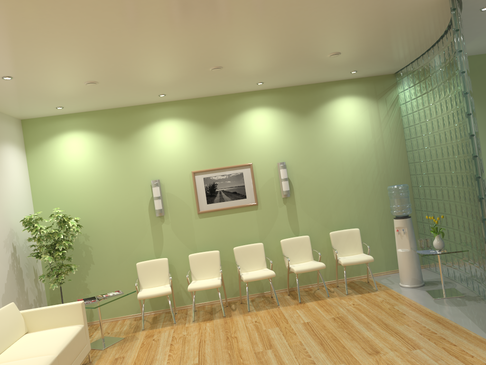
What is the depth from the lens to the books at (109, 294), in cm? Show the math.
Opposite edges: (96, 298), (122, 291)
Real span parallel to the image plane ~ 37.1 cm
Span in the image = sqrt((122 - 96)**2 + (298 - 291)**2) = 27 px
Focal length ~ 420 px
Depth = focal length * real span / span in the image = 420 * 37.1 / 27 = 577.1 cm
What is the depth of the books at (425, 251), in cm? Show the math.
Opposite edges: (417, 252), (435, 251)
Real span parallel to the image plane ~ 24.5 cm
Span in the image = sqrt((435 - 417)**2 + (252 - 251)**2) = 18 px
Depth = focal length * real span / span in the image = 420 * 24.5 / 18 = 571.7 cm
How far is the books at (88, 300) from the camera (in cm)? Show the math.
Opposite edges: (78, 301), (96, 298)
Real span parallel to the image plane ~ 24.4 cm
Span in the image = sqrt((96 - 78)**2 + (301 - 298)**2) = 18 px
Depth = focal length * real span / span in the image = 420 * 24.4 / 18 = 569.3 cm
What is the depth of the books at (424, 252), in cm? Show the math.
Opposite edges: (417, 252), (429, 252)
Real span parallel to the image plane ~ 16.7 cm
Span in the image = 429 - 417 = 12 px
Depth = focal length * real span / span in the image = 420 * 16.7 / 12 = 584.5 cm
